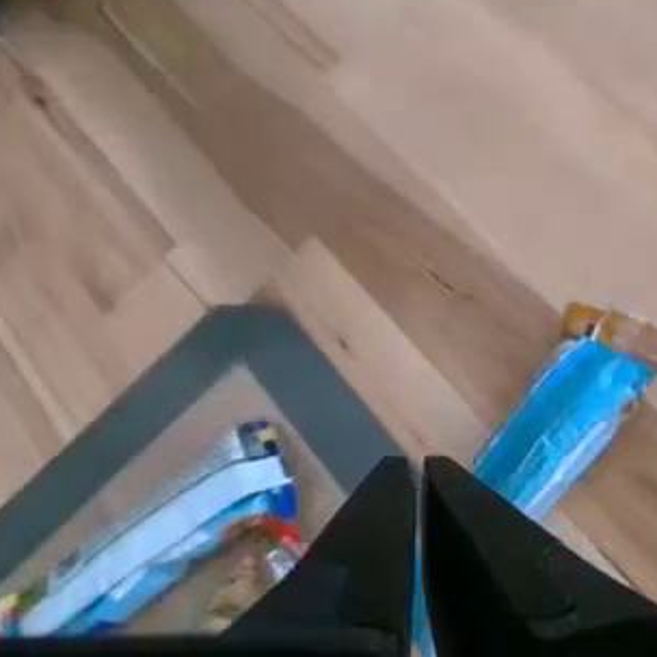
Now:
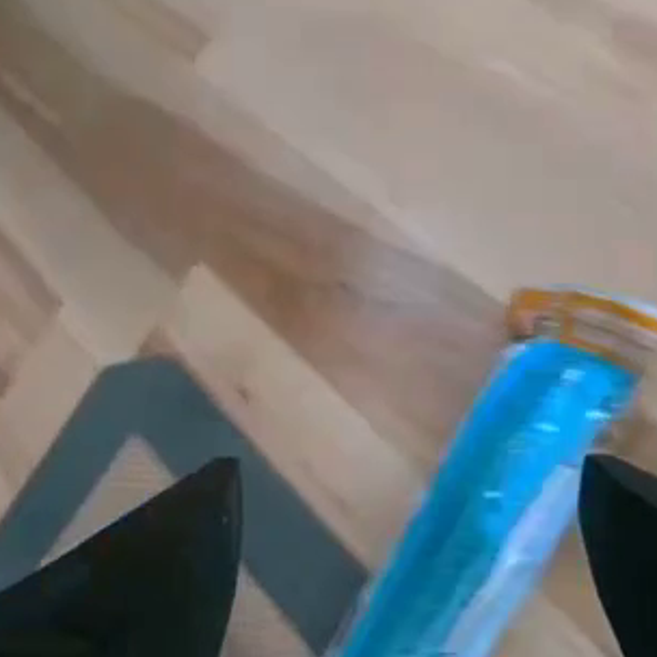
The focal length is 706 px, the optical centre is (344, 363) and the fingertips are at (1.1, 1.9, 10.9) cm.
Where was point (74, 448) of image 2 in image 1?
[179, 366]
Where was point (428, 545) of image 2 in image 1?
[505, 465]
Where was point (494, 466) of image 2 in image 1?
[555, 420]
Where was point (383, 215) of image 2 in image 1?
[473, 229]
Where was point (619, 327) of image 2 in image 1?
[647, 340]
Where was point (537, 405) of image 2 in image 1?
[589, 382]
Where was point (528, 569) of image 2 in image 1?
[564, 485]
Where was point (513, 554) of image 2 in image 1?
[560, 474]
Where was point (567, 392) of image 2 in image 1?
[610, 376]
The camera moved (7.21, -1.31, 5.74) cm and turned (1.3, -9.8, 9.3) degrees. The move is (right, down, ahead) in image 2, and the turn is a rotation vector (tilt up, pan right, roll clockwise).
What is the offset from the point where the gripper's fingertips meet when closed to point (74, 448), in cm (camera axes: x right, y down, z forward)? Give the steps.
In image 1: (179, 366)
Lens distortion: small
Corrected for the turn = (179, 366) rotated by (-1.3, 9.8, -9.3) degrees = (306, 398)
Disparity in x = 306 - 74 = 232 px
Pixels from centre = 306 - 344 = -38 px
Depth = (focal length * move right - pixels from centre * move ahead) / disparity = (706 * 7.21 - (-38) * 5.74) / 232 = (5090.26 - (-218.12)) / 232 = 5308.38 / 232 = 22.9 cm
Right of the camera = (x - centre x) * depth / focal length = (74 - 344) * 22.9 / 706 = -8.8 cm
Down from the camera = (y - centre y) * depth / focal length = (448 - 363) * 22.9 / 706 = 2.8 cm
Offset = (right, down, depth) - fingertips = (-8.8, 2.8, 22.9) - (1.1, 1.9, 10.9) = (-9.9, 0.9, 12.0) cm
Would closing now pinch that exact spot? no
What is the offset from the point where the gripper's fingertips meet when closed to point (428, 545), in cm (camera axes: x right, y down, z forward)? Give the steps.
In image 1: (505, 465)
Lens distortion: small
Corrected for the turn = (505, 465) rotated by (-1.3, 9.8, -9.3) degrees = (656, 449)
Disparity in x = 656 - 428 = 228 px
Pixels from centre = 656 - 344 = 312 px
Depth = (focal length * move right - pixels from centre * move ahead) / disparity = (706 * 7.21 - 312 * 5.74) / 228 = (5090.26 - 1790.88) / 228 = 3299.38 / 228 = 14.5 cm
Right of the camera = (x - centre x) * depth / focal length = (428 - 344) * 14.5 / 706 = 1.7 cm
Down from the camera = (y - centre y) * depth / focal length = (545 - 363) * 14.5 / 706 = 3.7 cm
Offset = (right, down, depth) - fingertips = (1.7, 3.7, 14.5) - (1.1, 1.9, 10.9) = (0.6, 1.8, 3.6) cm
Would closing now pinch that exact spot? no
